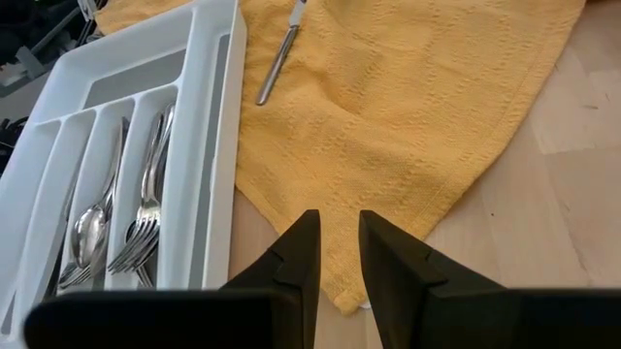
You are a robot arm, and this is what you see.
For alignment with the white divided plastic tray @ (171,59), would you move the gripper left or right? Left
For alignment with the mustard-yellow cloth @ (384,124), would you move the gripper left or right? Right
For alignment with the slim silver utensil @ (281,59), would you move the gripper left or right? Left
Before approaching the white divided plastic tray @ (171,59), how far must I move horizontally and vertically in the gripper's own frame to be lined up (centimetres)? Left: 20.5 cm and up: 5.0 cm
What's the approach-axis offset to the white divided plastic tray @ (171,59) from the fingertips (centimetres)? Roughly 37.3 cm
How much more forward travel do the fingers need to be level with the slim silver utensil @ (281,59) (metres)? Roughly 0.294 m
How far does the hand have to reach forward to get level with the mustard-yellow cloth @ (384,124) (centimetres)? Roughly 19.1 cm
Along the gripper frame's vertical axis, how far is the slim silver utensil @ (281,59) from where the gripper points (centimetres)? Up: 5.1 cm
